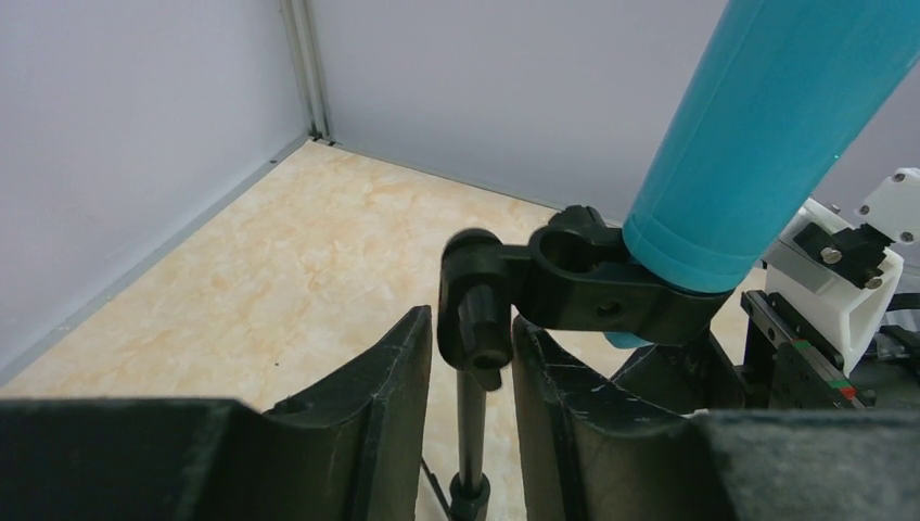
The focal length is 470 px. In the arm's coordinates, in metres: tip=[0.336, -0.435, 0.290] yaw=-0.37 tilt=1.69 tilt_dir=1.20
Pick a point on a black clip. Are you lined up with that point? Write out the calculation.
Black clip: pixel (608, 299)
Going straight down, the gripper lands: below the picture
Error right in the picture ≈ 0.033 m
Error up in the picture ≈ -0.021 m (measured in the arm's xy plane; from this camera angle, the point appears above the landing spot)
Picture right, in the arm's axes = (cos(yaw), sin(yaw)) = (cos(-0.37), sin(-0.37)) = (0.932, -0.362)
Picture up, in the arm's axes = (-sin(yaw), cos(yaw)) = (0.362, 0.932)
Move = error right * picture right + error up * picture up = 0.033 * (0.932, -0.362) + (-0.021) * (0.362, 0.932) = (0.023, -0.032) m
Target = tip + move = (0.336, -0.435) + (0.023, -0.032) = (0.359, -0.467) m
Length of the move = sqrt(0.023^2 + (-0.032)^2) = 0.039 m
Lined up (within 0.02 m)? 0.039 >= 0.02, so no
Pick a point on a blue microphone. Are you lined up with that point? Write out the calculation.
Blue microphone: pixel (759, 142)
Going straight down, the gripper lands: below the picture
Error right in the picture ≈ 0.053 m
Error up in the picture ≈ -0.019 m (measured in the arm's xy plane; from this camera angle, the point appears above the landing spot)
Picture right, in the arm's axes = (cos(yaw), sin(yaw)) = (cos(-0.37), sin(-0.37)) = (0.932, -0.362)
Picture up, in the arm's axes = (-sin(yaw), cos(yaw)) = (0.362, 0.932)
Move = error right * picture right + error up * picture up = 0.053 * (0.932, -0.362) + (-0.019) * (0.362, 0.932) = (0.043, -0.037) m
Target = tip + move = (0.336, -0.435) + (0.043, -0.037) = (0.379, -0.472) m
Length of the move = sqrt(0.043^2 + (-0.037)^2) = 0.057 m
Lined up (within 0.02 m)? 0.057 >= 0.02, so no
